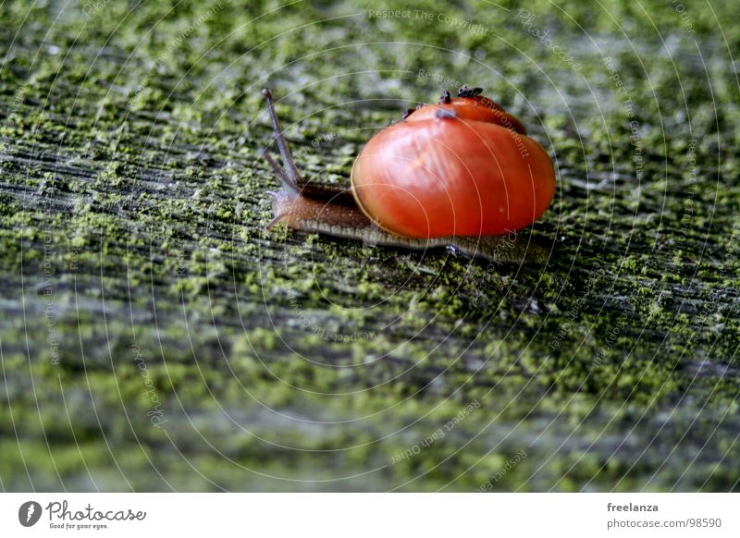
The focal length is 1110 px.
### What depth does the camera see the orange snail shell at? Measure in inches.
About 4.1 inches

### Give me the depth of point (92, 134). Measure in inches.
About 4.6 inches

### Work out which of point (93, 447) and point (446, 48) is closer to the camera.
Point (93, 447)

### Looking at this photo, what's the depth of point (491, 214)? Measure in inches.
About 4.1 inches

